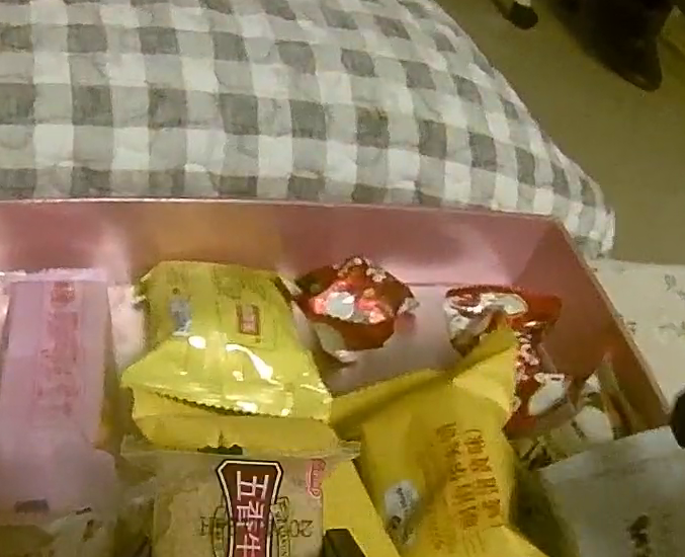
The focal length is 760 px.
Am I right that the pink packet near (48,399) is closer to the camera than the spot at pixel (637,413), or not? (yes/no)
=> Yes.
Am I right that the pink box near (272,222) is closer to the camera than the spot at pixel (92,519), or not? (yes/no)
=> No.
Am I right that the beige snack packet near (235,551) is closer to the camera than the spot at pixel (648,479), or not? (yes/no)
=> Yes.
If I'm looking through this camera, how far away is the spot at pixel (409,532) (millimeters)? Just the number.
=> 211
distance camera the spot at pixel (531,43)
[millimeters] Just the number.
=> 1537
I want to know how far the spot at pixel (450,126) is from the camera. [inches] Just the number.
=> 13.9
